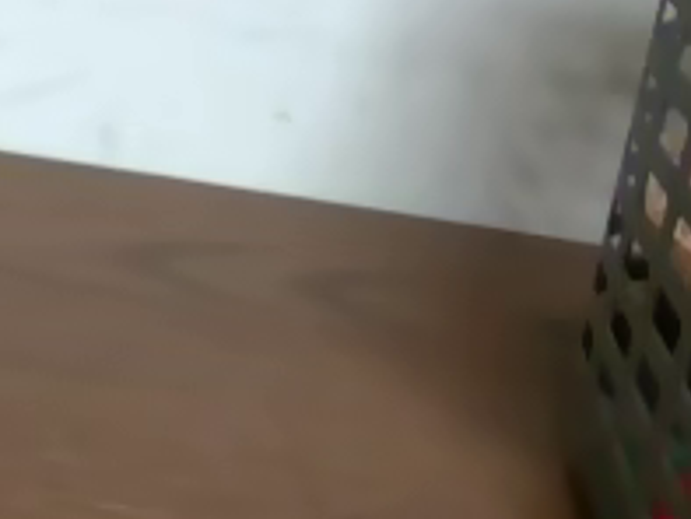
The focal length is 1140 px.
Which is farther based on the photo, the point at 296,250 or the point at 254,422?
the point at 296,250

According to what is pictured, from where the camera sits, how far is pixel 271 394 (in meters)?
0.446

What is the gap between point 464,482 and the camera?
422 millimetres

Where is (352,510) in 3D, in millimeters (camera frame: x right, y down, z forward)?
(2, 86, 391)

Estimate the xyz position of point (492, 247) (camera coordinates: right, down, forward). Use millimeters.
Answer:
(73, -5, 616)

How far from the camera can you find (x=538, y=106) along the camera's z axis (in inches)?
24.09

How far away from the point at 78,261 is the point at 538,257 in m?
0.242

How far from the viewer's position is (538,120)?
2.020 ft

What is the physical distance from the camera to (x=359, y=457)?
420 mm

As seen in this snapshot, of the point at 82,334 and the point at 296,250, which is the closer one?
the point at 82,334

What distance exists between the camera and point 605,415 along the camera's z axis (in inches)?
16.04

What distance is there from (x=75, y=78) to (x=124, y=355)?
0.664ft

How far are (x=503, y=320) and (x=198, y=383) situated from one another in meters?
0.166

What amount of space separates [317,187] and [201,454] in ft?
0.818

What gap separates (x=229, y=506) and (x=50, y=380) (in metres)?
0.092

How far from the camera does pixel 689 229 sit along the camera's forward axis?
352mm

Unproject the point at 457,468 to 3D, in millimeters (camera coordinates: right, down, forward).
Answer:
(40, 78, 430)

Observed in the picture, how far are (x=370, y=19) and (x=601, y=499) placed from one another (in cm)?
28.3

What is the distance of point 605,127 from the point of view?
61.9cm

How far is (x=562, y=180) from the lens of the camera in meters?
0.631
